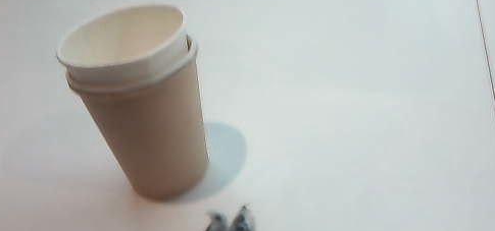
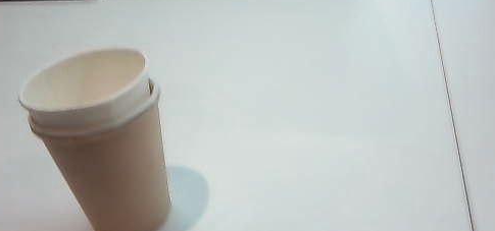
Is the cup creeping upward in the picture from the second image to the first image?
yes
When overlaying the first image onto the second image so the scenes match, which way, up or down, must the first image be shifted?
down
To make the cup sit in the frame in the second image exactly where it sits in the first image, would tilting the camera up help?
no
